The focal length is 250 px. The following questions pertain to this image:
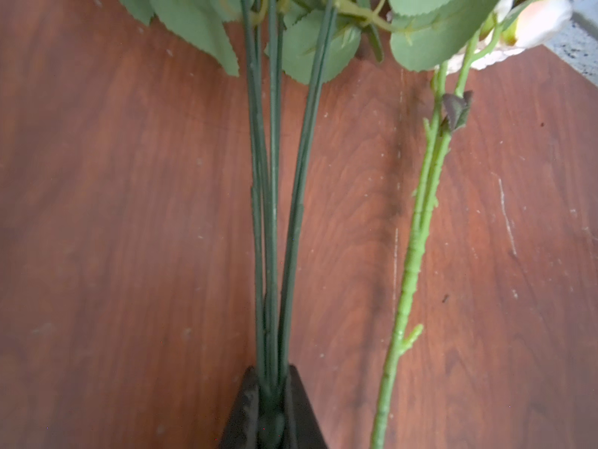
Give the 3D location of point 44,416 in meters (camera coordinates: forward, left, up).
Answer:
(0.064, 0.076, -0.053)

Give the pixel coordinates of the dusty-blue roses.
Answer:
(271,233)

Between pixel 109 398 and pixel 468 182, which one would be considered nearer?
pixel 109 398

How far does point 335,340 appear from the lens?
114 mm

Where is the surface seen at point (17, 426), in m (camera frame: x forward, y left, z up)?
(0.061, 0.081, -0.054)

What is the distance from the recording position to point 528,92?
248 mm

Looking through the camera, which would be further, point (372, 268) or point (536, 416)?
point (536, 416)

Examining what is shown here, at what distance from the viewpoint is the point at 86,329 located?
0.239 feet

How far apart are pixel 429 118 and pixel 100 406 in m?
0.216

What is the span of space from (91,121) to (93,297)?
0.192 feet

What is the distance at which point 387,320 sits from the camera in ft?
0.427

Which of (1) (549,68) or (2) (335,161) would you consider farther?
(1) (549,68)

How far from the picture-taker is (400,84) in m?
0.169

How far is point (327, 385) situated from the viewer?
0.356 ft

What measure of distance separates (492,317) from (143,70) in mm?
226

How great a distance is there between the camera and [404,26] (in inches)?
4.90

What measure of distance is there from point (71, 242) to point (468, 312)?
20.0 centimetres

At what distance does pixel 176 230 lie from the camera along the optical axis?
3.59 inches
